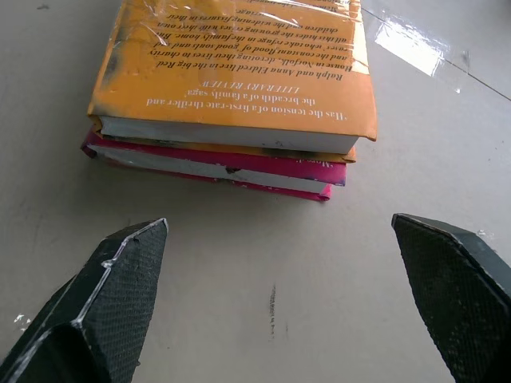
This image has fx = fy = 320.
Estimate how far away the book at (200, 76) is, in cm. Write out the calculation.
Actual span ≈ 13.6 cm
Edge pixels: (98, 76), (370, 76)
Span in pixels = 370 − 98 = 272 px
Distance from the camera = focal length × actual span ÷ span in pixels = 320 × 13.6 ÷ 272 = 16.0 cm
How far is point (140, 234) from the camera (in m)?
0.082
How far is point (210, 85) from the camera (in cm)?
15.1
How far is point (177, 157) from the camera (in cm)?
17.2
